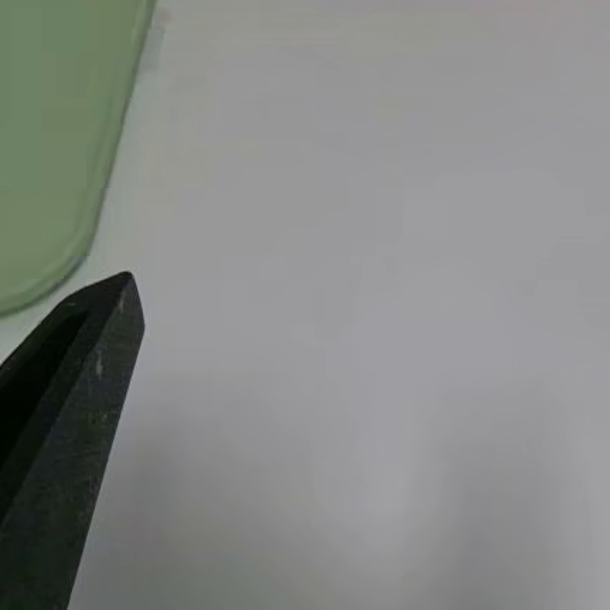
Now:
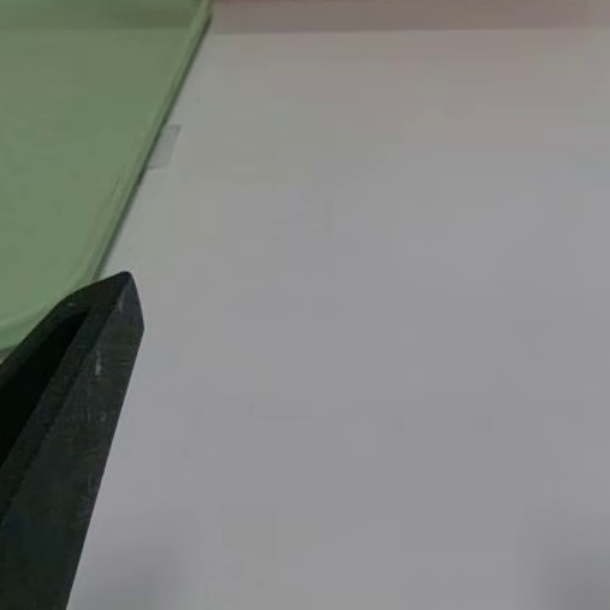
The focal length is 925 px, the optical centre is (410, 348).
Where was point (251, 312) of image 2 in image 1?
[250, 275]
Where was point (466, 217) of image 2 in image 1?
[465, 163]
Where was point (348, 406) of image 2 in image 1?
[344, 396]
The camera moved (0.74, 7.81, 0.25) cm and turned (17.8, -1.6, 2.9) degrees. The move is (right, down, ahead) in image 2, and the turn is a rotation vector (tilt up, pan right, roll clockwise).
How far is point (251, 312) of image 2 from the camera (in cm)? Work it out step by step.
Match in image 1: (250, 275)
Lens distortion: small
Corrected for the turn = (250, 275) rotated by (-17.8, 1.6, -2.9) degrees = (277, 574)
Parallax in y = 574 - 312 = 262 px
Pixels from centre = 574 - 348 = 226 px
Depth = (focal length * move down - pixels from centre * move ahead) / parallax = (925 * 7.81 - 226 * 0.25) / 262 = (7224.25 - 56.5) / 262 = 7167.75 / 262 = 27.4 cm
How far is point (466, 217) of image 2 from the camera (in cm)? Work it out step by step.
Match in image 1: (465, 163)
Lens distortion: small
Corrected for the turn = (465, 163) rotated by (-17.8, 1.6, -2.9) degrees = (488, 450)
Parallax in y = 450 - 217 = 233 px
Pixels from centre = 450 - 348 = 102 px
Depth = (focal length * move down - pixels from centre * move ahead) / parallax = (925 * 7.81 - 102 * 0.25) / 233 = (7224.25 - 25.5) / 233 = 7198.75 / 233 = 30.9 cm
